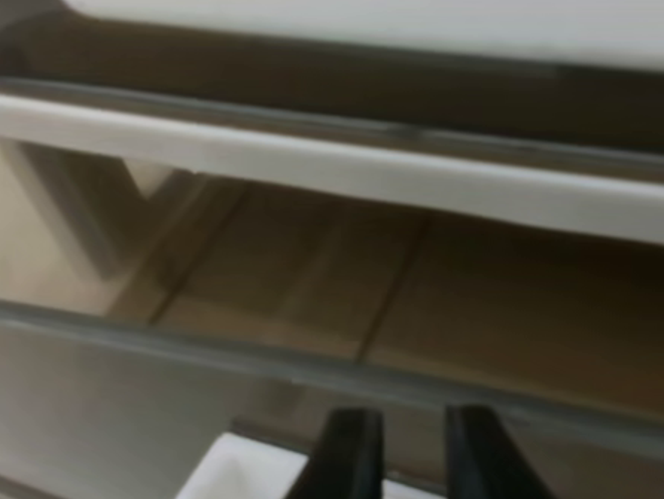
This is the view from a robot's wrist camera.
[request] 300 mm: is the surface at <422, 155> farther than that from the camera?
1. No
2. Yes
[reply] 1.
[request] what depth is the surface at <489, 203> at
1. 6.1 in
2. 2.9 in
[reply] 1.
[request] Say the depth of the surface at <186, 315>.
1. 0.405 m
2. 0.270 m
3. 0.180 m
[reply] 2.
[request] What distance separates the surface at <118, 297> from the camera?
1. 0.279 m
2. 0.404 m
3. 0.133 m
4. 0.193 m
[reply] 1.
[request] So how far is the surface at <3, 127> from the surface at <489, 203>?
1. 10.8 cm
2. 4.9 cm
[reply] 1.
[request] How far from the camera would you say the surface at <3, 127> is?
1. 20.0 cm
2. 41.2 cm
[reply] 1.
